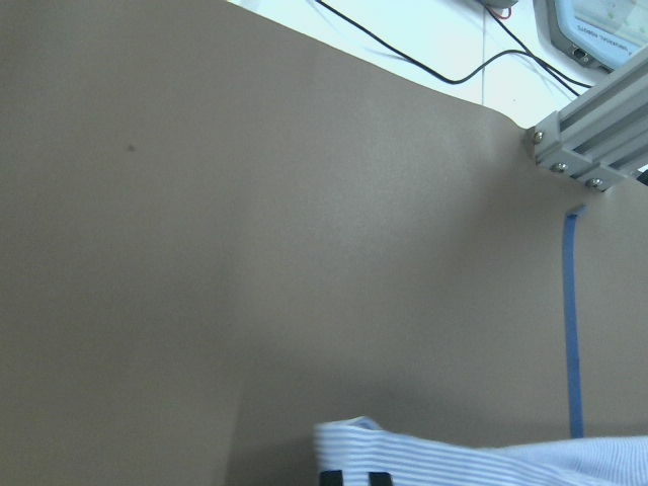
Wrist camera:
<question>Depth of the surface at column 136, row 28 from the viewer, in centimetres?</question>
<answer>About 25.5 cm.</answer>
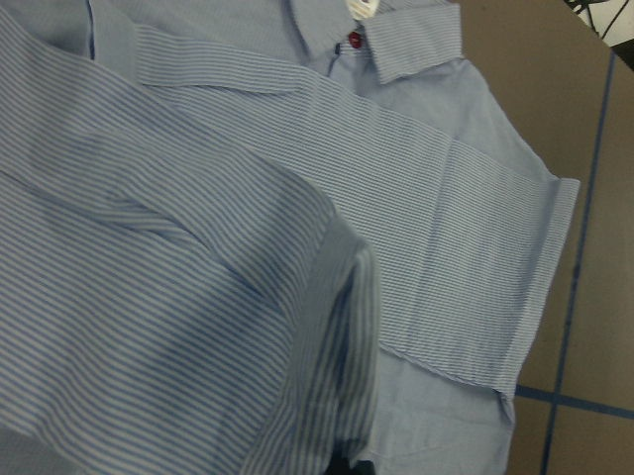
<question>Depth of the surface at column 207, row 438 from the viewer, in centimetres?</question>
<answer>About 22.7 cm.</answer>
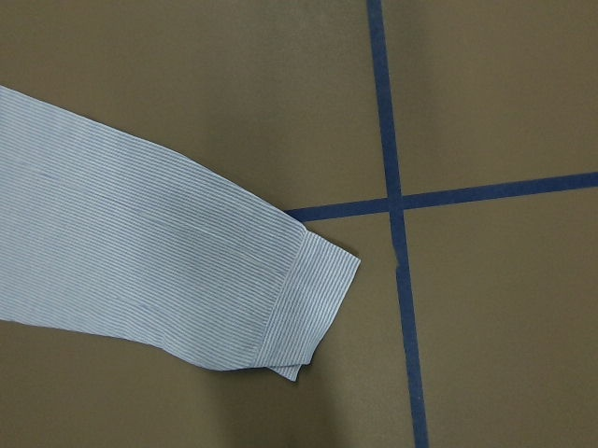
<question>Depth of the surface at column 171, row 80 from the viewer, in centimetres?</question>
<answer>About 31.2 cm.</answer>
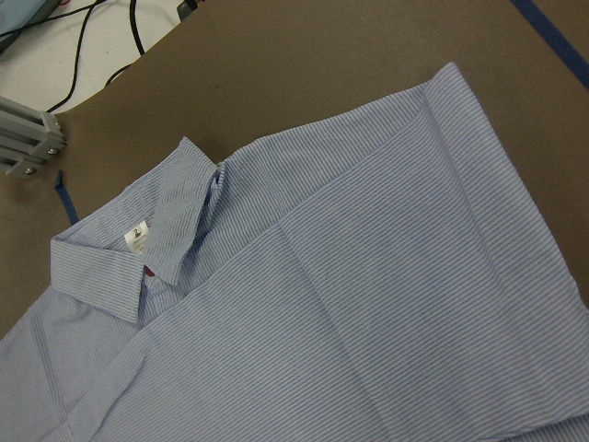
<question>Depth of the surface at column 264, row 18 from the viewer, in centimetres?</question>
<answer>About 35.6 cm.</answer>
